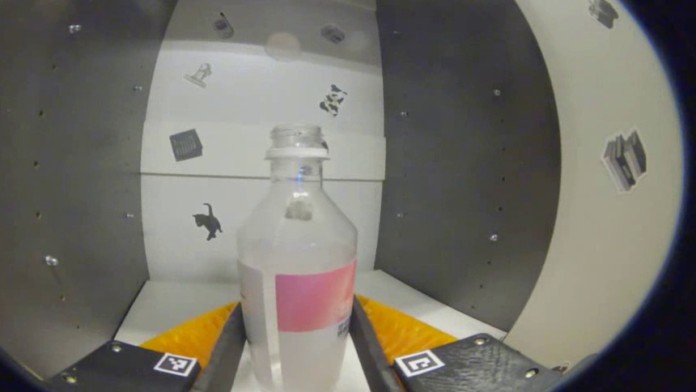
(1) How do the point at [291, 218] and the point at [187, 6] compare, which is closer to the camera?
Solution: point at [291, 218]
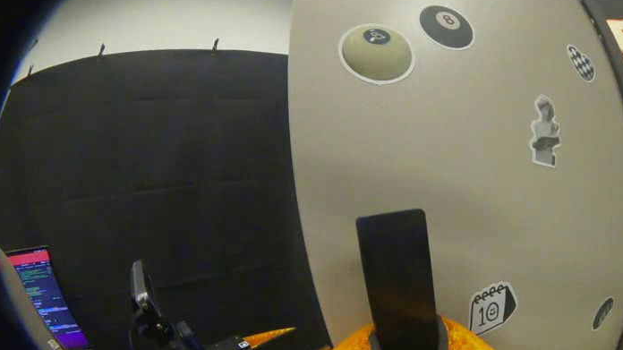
(2) How do the point at [422, 314] and the point at [354, 2] compare, which is closer to the camera?
Solution: point at [422, 314]
